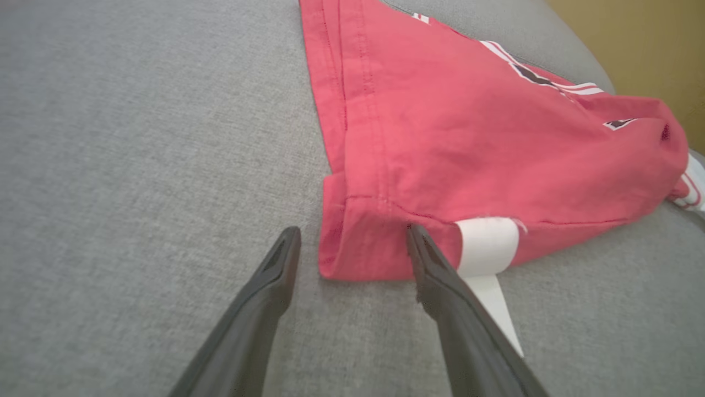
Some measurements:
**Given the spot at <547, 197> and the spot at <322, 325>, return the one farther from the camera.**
spot at <547, 197>

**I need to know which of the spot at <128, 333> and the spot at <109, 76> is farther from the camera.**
spot at <109, 76>

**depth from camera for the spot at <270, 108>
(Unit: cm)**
14.2

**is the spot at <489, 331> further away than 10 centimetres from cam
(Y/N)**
N.

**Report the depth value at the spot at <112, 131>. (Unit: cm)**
11.4

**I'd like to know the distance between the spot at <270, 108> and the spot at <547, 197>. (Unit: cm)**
14.8

